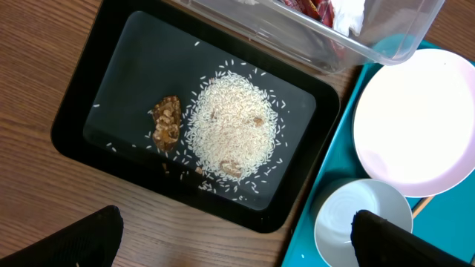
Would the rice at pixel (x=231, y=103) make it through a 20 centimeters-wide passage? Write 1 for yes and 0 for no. 1
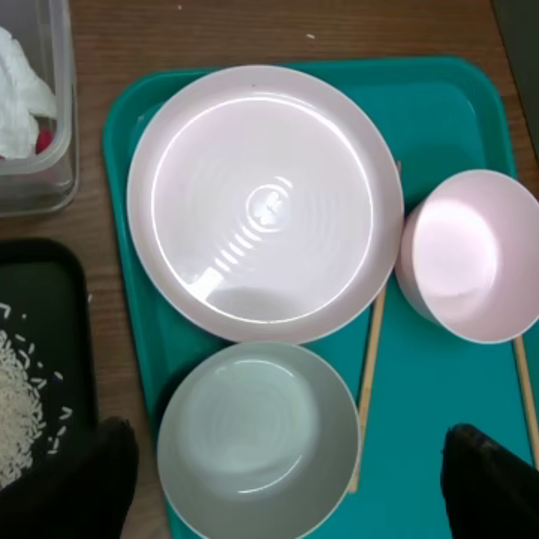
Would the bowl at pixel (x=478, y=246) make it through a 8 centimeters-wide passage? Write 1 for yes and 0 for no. 0
